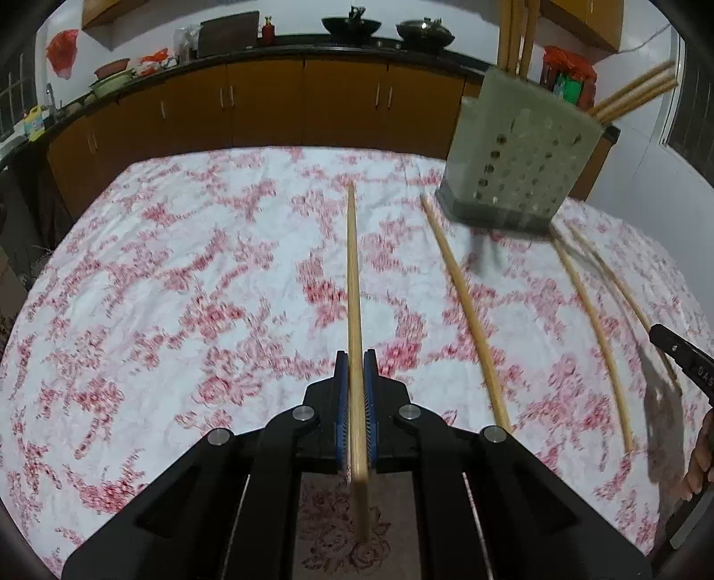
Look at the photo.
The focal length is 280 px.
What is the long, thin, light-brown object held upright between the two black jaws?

A wooden stick

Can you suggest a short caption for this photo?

Gripper picking up sticks in a kitchen

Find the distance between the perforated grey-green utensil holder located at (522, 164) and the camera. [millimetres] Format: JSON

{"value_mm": 182}

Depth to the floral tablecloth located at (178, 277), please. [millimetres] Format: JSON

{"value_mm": 162}

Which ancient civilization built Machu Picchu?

The Inca

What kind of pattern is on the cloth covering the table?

It has a pink and red floral pattern on a white background.

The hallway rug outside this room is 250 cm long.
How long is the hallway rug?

The hallway rug is 250 cm long.

